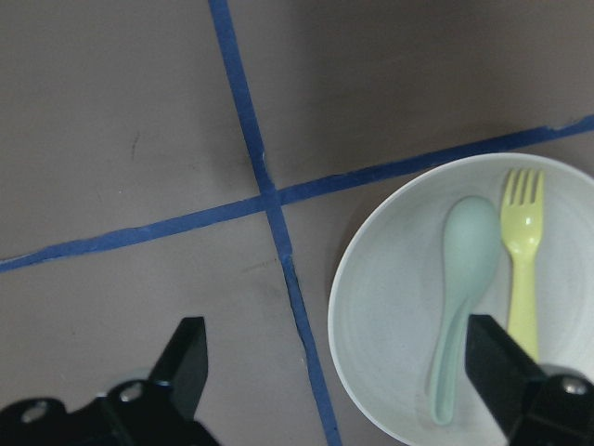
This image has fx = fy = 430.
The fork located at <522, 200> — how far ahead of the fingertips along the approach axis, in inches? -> about 4.4 in
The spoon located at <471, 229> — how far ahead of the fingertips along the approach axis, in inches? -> about 4.7 in
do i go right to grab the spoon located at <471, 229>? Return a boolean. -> true
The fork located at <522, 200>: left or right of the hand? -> right
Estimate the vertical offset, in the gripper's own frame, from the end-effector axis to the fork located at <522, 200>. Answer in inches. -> up: 1.2 in
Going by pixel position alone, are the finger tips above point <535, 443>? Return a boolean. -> true
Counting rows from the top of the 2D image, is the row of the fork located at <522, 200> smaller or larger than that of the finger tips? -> smaller
